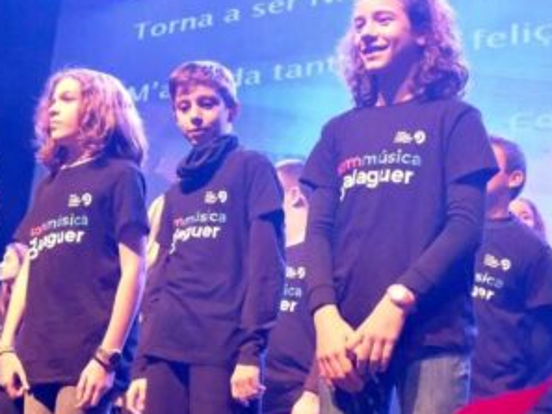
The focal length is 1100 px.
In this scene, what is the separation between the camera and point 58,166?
333 cm

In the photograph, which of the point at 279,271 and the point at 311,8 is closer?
the point at 279,271

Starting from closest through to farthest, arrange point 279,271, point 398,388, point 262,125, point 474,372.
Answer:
point 398,388, point 279,271, point 474,372, point 262,125

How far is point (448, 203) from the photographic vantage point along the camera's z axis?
2292 mm

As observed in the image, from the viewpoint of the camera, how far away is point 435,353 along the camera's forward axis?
7.13 ft

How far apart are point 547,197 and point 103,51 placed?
3.01 meters

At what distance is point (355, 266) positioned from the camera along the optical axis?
7.59 ft

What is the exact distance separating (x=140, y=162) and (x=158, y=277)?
0.36m

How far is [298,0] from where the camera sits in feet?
18.9

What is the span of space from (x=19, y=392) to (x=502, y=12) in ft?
10.2

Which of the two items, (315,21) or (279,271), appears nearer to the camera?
(279,271)

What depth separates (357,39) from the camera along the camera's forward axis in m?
2.53

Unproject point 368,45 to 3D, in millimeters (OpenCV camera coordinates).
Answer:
(214, -372, 2497)

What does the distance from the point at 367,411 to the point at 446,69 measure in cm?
81

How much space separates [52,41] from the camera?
7.14m

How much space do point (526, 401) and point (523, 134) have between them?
468 cm

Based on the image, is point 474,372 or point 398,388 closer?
point 398,388

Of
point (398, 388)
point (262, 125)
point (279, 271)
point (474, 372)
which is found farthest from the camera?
point (262, 125)

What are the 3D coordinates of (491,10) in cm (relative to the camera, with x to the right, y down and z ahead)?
(102, -93, 513)

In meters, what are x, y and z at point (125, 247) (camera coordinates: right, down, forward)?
(-0.40, 0.11, 2.96)

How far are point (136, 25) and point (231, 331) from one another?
3928 mm

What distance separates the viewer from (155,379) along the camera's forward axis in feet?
9.38

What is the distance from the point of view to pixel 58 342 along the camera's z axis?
2859 millimetres
